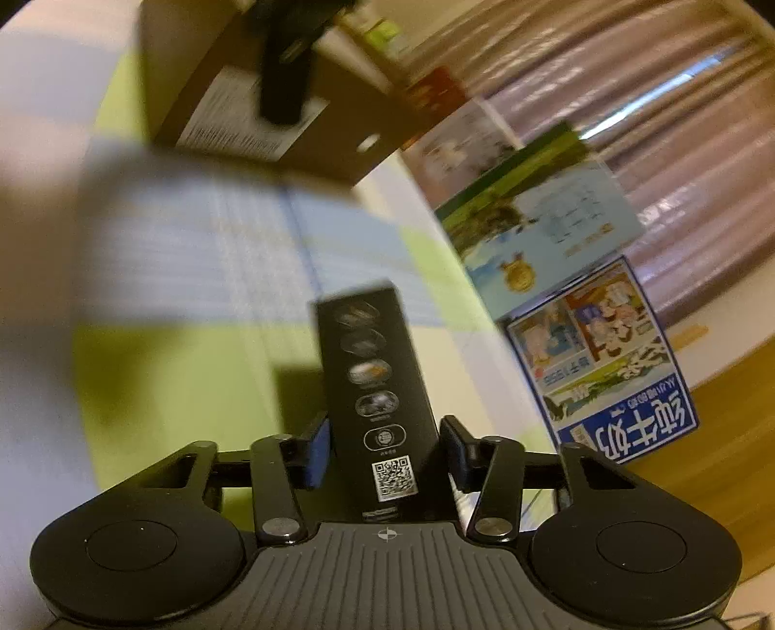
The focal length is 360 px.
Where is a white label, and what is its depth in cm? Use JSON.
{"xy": [224, 123], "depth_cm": 20.3}
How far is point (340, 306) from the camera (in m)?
0.155
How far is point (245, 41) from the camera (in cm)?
14.6
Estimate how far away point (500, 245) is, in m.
0.506
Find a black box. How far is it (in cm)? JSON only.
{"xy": [383, 425], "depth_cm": 12.8}
